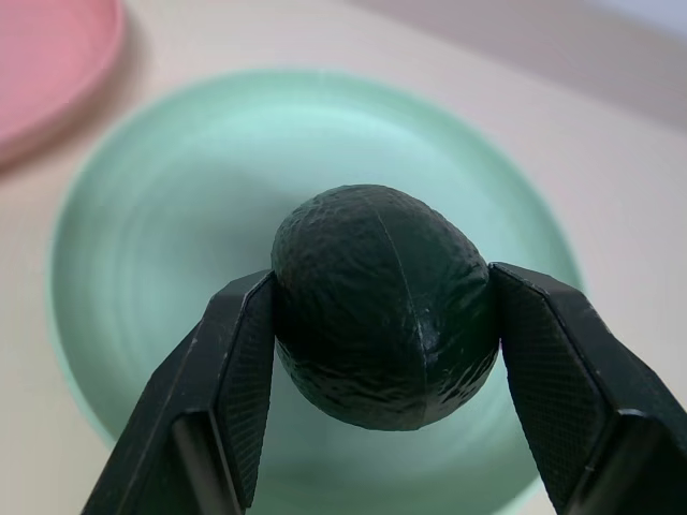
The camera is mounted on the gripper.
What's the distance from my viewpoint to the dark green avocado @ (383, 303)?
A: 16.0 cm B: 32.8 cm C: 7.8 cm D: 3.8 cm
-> C
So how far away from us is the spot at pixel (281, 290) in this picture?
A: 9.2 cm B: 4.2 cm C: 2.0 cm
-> A
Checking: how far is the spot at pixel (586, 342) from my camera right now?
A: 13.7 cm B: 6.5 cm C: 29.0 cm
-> B
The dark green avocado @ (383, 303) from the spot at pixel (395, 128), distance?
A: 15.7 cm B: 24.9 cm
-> A
